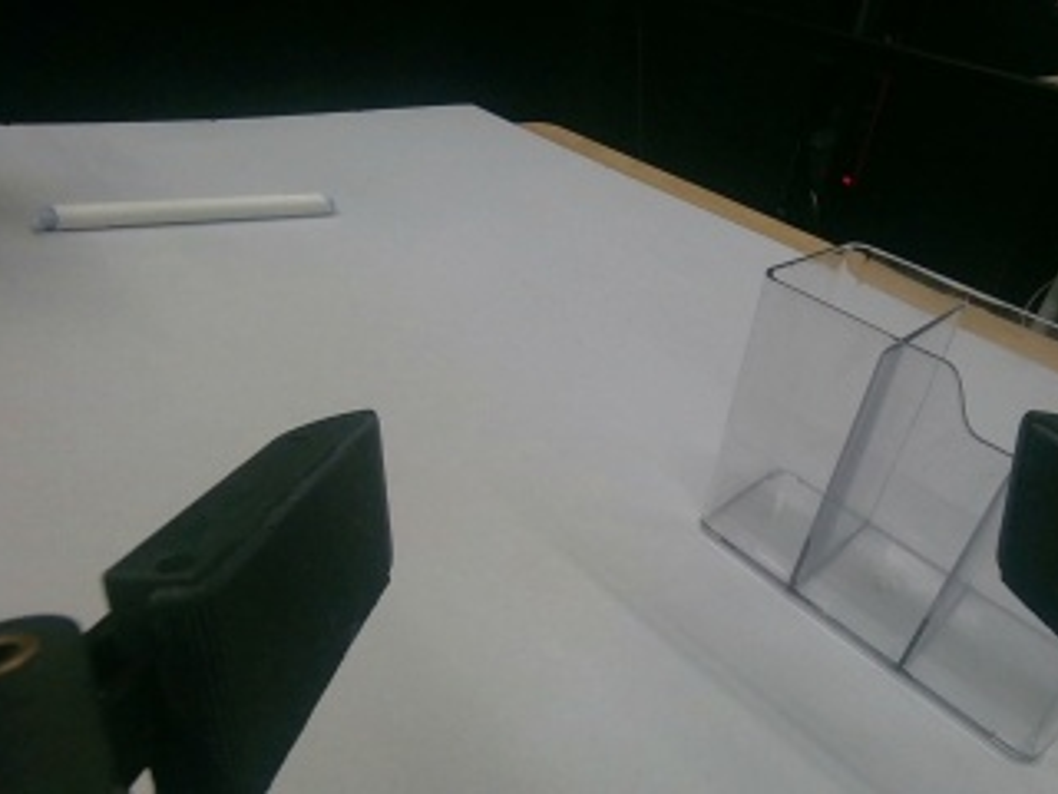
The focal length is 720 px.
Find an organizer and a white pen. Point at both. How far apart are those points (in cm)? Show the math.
Organizer: pixel (897, 372), depth ~ 19.1 cm
White pen: pixel (289, 206), depth ~ 43.6 cm
Offset across the image ~ 29.5 cm
Depth offset = 43.6 - 19.1 = 24.5 cm
Distance = sqrt(offset across the image**2 + depth offset**2) = sqrt(29.5**2 + 24.5**2) = 38.3 cm
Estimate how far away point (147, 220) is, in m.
0.398
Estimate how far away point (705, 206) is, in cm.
65.9
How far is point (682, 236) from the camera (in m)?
0.526
